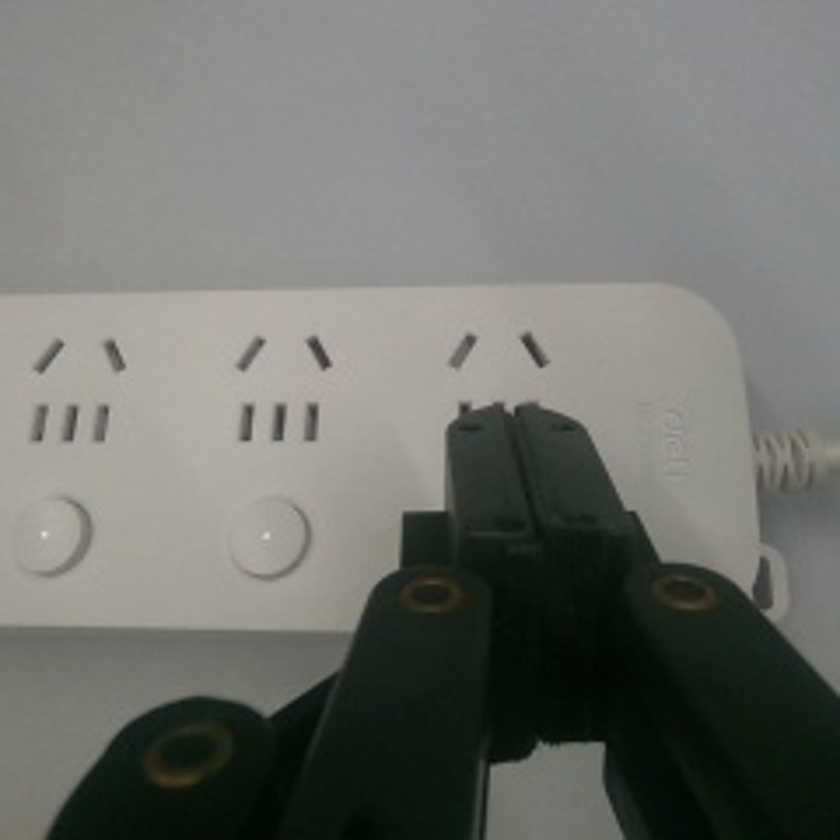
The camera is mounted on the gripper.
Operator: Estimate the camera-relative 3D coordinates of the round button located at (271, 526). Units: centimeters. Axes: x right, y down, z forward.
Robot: -2.8, 2.0, 14.0
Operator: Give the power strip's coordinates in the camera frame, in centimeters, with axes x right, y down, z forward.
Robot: -7.0, 0.8, 14.8
